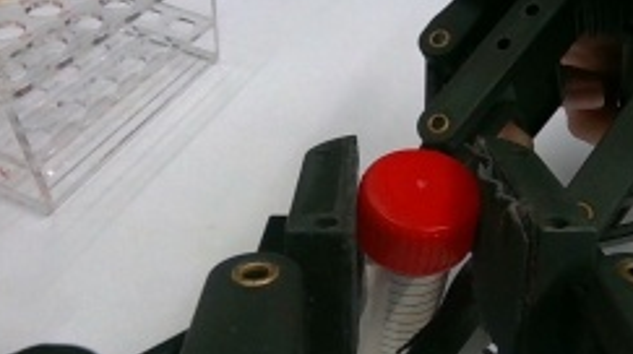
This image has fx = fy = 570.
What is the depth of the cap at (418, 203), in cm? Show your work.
Physical size ≈ 2.3 cm
Edges: (418, 149), (418, 274)
Apparent size = 274 - 149 = 125 px
Depth = focal length × physical size / apparent size = 570 × 2.3 / 125 = 10.5 cm
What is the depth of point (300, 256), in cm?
7.6
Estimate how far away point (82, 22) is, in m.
0.280
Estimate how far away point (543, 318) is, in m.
0.076
